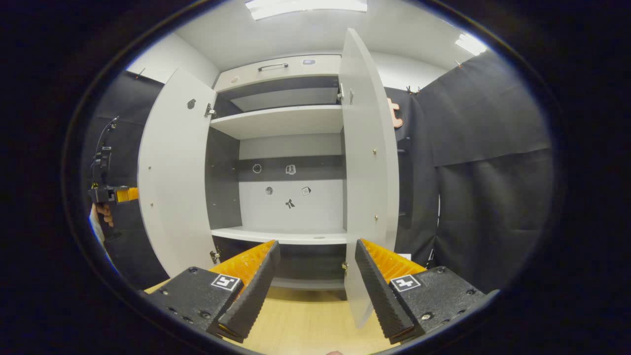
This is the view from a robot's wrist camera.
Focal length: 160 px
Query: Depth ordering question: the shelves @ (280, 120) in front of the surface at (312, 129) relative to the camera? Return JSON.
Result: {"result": true}
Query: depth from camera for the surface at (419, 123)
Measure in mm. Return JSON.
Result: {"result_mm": 333}
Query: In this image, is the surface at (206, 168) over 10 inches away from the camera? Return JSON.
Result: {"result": false}
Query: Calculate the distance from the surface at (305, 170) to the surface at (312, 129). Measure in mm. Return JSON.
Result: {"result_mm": 75}
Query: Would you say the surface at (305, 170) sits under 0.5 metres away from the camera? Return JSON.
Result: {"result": true}
